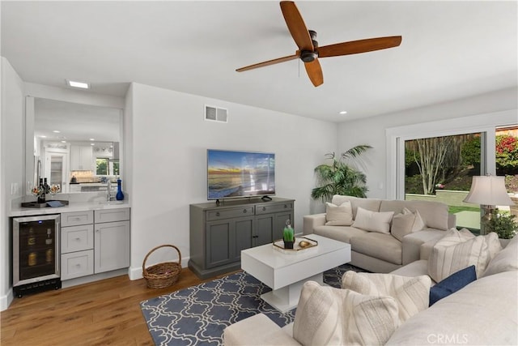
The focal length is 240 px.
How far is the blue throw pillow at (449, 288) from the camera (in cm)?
116.9
